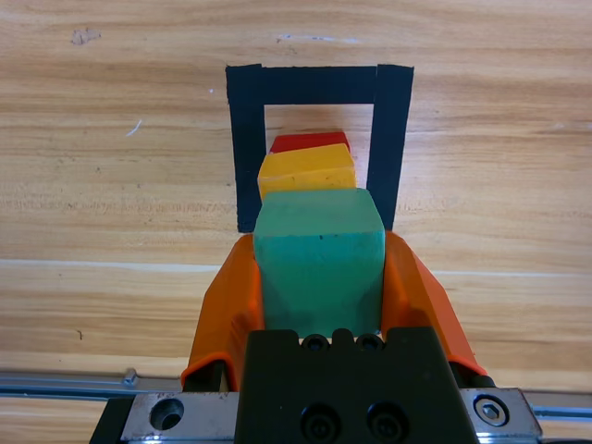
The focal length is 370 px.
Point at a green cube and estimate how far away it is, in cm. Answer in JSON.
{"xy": [319, 264], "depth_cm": 11.8}
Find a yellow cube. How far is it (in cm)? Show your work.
Position in the image: (307, 171)
Edges: (258, 177), (353, 164)
Apparent size = √((353 - 258)² + (177 - 164)²) = 96 px
True size ≈ 3.9 cm
Distance = focal length · true size / apparent size = 370 · 3.9 / 96 = 15.0 cm
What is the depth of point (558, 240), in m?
0.237
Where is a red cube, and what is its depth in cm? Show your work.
Position in the image: (309, 141)
Edges: (273, 142), (348, 141)
Apparent size = √((348 - 273)² + (142 - 141)²) = 75 px
True size ≈ 4.1 cm
Distance = focal length · true size / apparent size = 370 · 4.1 / 75 = 20.2 cm
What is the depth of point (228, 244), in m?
0.250
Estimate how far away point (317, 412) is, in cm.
6.6
